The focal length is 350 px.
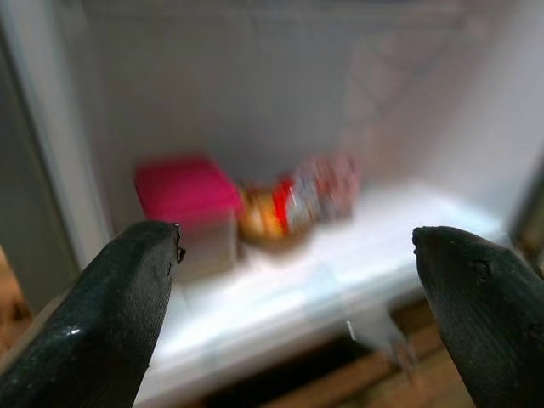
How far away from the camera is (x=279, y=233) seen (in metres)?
0.275

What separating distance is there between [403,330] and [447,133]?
22.4 cm

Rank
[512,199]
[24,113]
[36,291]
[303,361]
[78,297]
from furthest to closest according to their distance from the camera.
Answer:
[512,199]
[303,361]
[36,291]
[24,113]
[78,297]

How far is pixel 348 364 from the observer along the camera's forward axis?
25.5 cm

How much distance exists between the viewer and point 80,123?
12.8 cm

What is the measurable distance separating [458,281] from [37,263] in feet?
0.504

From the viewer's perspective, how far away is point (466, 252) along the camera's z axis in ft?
0.246

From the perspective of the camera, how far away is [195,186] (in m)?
0.240

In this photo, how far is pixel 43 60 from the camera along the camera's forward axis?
113 millimetres

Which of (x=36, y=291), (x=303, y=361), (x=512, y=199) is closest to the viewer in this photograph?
(x=36, y=291)

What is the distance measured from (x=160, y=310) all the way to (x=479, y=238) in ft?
0.259

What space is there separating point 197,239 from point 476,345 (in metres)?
0.186

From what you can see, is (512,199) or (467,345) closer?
(467,345)

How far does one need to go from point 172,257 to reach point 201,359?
0.137 meters

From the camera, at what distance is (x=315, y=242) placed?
0.306 metres

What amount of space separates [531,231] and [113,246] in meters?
0.393

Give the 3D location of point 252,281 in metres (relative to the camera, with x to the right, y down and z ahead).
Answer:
(-0.012, 0.063, 0.261)

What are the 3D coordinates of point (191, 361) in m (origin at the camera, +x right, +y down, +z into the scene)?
(-0.046, 0.096, 0.203)

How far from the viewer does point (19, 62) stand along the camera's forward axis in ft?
0.361

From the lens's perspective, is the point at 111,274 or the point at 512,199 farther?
the point at 512,199

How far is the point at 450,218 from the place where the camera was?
1.144 feet

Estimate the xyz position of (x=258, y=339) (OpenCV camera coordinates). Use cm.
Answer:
(-0.7, 9.1, 22.1)

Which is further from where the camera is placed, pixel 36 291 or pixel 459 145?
pixel 459 145
